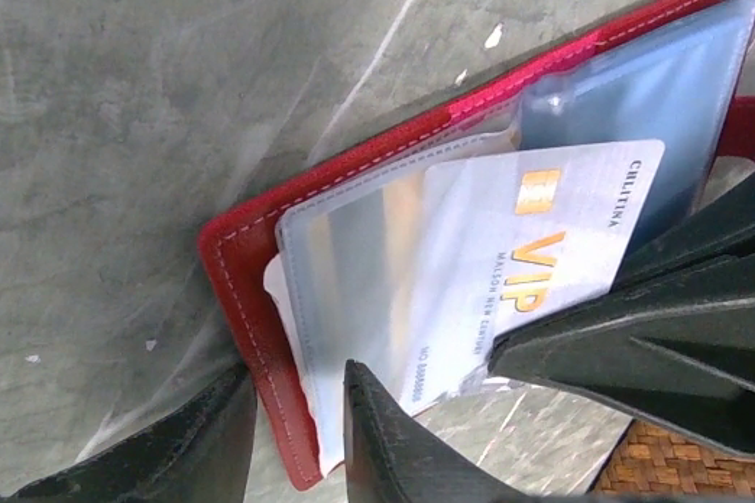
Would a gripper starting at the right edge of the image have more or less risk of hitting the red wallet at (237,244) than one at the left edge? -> Less.
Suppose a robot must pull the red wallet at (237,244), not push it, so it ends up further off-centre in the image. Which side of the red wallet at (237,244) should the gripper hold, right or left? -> Left.
